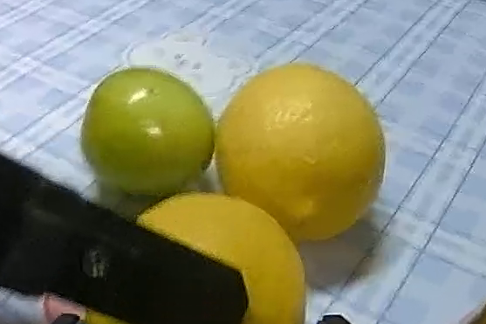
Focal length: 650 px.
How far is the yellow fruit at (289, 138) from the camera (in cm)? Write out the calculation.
Physical size: about 5.4 cm
Edges: (232, 99), (375, 197)
Size in pixels = sqrt((375 - 232)^2 + (197 - 99)^2) = 173 px
Distance from the camera = focal length * physical size / size in pixels = 650 * 5.4 / 173 = 20.3 cm
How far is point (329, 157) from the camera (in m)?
0.190
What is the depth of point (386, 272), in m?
0.208
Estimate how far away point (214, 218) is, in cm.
14.7
